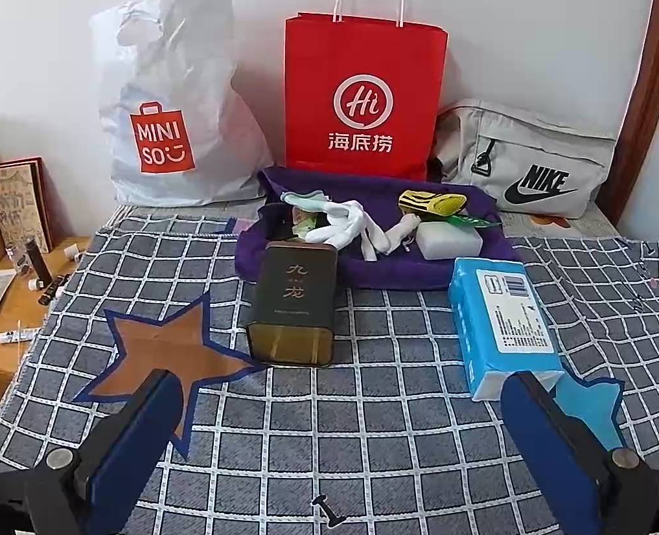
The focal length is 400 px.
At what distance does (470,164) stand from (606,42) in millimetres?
425

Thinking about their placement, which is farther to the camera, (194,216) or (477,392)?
(194,216)

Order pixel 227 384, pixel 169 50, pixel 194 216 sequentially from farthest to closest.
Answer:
pixel 194 216, pixel 169 50, pixel 227 384

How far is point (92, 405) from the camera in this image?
0.320m

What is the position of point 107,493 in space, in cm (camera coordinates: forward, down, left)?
(6.5, 4.8, 4.7)

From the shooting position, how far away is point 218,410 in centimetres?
33.8

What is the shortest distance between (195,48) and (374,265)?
344mm

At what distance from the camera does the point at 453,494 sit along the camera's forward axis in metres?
0.290

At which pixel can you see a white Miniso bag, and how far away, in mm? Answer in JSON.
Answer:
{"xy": [174, 104], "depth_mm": 444}

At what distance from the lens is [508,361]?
13.08 inches

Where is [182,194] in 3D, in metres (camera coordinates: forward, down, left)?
(0.553, -0.107, 0.217)

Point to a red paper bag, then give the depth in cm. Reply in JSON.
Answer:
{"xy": [365, 98], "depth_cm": 53.4}

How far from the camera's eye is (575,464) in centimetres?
6.6

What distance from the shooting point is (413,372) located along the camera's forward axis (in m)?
0.388

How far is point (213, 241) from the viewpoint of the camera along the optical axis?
0.524 metres

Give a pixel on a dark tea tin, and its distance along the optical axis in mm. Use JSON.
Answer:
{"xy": [294, 305], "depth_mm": 365}

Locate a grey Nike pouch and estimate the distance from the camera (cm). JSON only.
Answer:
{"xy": [531, 166], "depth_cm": 57.9}

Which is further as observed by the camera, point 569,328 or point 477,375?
point 569,328

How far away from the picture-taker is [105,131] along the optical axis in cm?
50.2

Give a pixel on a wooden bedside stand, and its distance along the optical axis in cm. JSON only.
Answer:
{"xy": [6, 318], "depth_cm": 58.8}

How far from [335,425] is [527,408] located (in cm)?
27.1

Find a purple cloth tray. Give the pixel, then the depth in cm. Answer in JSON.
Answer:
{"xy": [394, 269], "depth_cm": 45.6}

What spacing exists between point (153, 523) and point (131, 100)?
0.481 m
